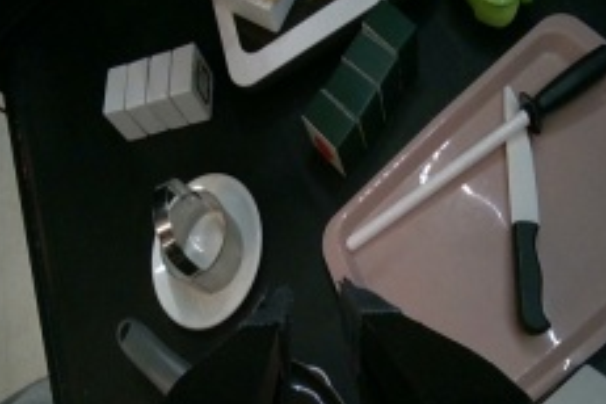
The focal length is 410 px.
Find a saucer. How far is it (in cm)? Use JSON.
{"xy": [190, 308], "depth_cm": 34.1}
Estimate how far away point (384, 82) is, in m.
0.301
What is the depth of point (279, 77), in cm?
34.3
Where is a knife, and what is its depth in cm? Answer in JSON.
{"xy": [523, 195], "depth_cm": 27.7}
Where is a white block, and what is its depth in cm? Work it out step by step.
Location: (190, 74)
Edges: (171, 83), (211, 83)
Size in pixels = 211 − 171 = 40 px
Physical size ≈ 3.8 cm
Distance = focal length × physical size ÷ size in pixels = 410 × 3.8 ÷ 40 = 39.0 cm
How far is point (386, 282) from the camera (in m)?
0.301
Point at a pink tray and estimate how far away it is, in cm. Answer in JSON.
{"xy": [447, 266], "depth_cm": 29.0}
